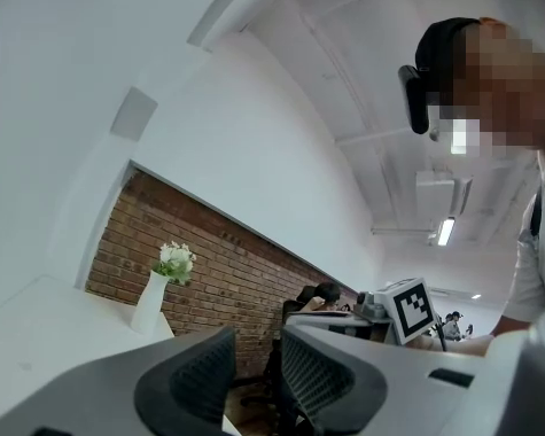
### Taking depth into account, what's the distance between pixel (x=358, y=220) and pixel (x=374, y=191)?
0.60 meters.

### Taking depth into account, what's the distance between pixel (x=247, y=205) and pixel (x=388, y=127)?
2.08 meters.

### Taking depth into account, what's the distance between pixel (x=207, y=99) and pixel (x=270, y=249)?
1.23 meters.

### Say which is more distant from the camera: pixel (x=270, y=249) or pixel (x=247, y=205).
Pixel (x=270, y=249).

